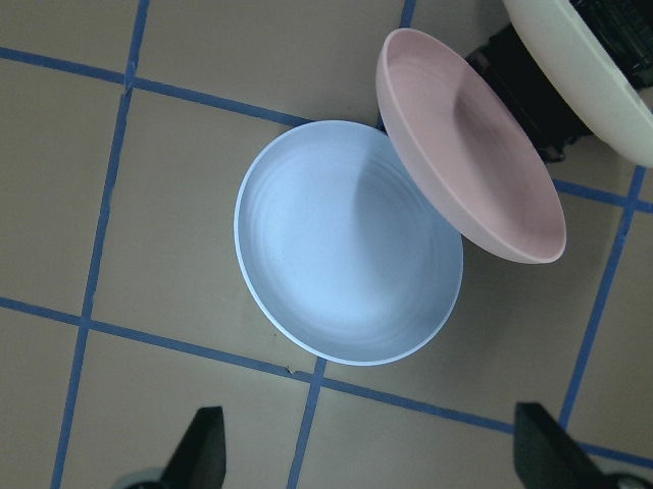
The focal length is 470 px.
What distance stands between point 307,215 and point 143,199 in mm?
166

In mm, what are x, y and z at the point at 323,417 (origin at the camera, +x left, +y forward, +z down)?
(5, 472, 171)

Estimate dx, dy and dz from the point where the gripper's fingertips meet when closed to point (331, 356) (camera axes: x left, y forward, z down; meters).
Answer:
(0.011, 0.207, 0.028)

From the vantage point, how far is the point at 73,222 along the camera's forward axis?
18.06 inches

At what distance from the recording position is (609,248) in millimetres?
444

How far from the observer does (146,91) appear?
1.454ft

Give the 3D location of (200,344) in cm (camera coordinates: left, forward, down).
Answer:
(12.7, 46.8, 9.8)

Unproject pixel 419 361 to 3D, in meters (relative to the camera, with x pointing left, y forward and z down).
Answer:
(-0.089, 0.463, 0.112)

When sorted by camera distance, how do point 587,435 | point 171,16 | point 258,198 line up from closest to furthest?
point 258,198 < point 171,16 < point 587,435

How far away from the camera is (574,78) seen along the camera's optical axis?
276 mm

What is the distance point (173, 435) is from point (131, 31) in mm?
395

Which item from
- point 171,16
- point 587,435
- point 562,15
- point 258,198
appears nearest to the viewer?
point 562,15

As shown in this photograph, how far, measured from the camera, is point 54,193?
457mm

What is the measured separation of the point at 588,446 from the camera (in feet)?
1.530

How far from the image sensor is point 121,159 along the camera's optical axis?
451mm

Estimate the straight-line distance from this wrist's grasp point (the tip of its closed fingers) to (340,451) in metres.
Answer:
0.349

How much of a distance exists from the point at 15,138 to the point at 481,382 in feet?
1.668

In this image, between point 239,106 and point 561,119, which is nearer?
point 561,119

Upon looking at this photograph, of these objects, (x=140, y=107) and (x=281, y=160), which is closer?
(x=281, y=160)

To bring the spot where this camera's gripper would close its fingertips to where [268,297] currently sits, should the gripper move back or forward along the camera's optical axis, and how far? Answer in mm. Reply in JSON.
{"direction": "forward", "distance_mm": 216}

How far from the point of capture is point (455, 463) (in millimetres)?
473

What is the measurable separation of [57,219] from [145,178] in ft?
0.317

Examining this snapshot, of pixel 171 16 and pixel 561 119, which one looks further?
pixel 171 16

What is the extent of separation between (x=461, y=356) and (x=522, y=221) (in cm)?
15.2

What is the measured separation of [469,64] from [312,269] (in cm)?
22.4

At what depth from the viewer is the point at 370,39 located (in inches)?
16.94

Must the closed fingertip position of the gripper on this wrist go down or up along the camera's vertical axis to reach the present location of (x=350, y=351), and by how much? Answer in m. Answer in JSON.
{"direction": "down", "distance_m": 0.028}
